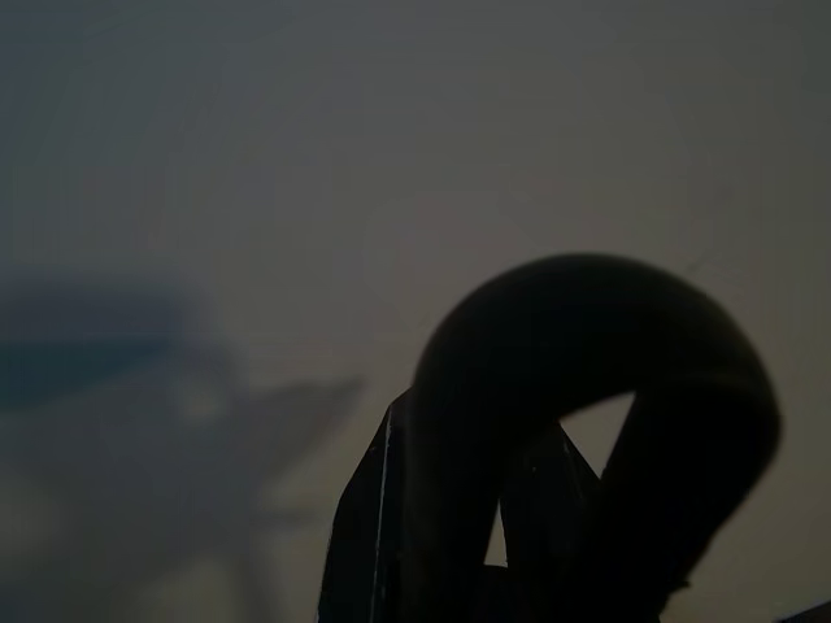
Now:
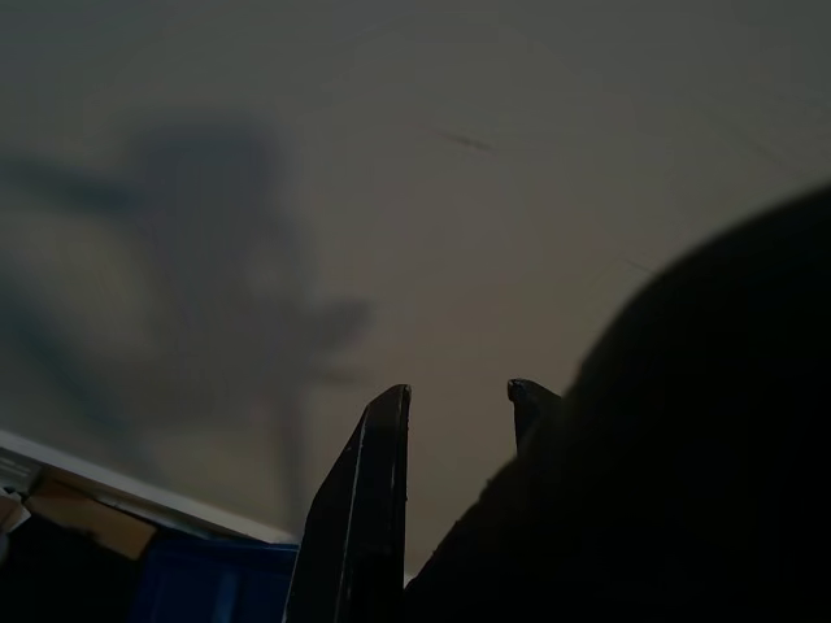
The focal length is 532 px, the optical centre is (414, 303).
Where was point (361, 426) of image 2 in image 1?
on the gripper
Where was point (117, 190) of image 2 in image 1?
out of view
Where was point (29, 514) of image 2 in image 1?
out of view
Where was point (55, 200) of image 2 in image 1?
out of view
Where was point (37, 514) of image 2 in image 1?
out of view
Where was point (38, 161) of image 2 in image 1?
out of view
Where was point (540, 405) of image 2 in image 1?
on the gripper
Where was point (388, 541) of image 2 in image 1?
on the gripper
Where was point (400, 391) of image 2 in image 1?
on the gripper
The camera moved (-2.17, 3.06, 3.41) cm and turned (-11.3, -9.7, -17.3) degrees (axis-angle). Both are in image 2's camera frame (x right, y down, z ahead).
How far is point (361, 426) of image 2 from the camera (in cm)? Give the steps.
Match in image 1: it moves with the camera, so can't triangulate
Estimated depth ≈ 8.3 cm
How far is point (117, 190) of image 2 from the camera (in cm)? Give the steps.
Match in image 1: out of view, so can't triangulate
Estimated depth ≈ 22.3 cm
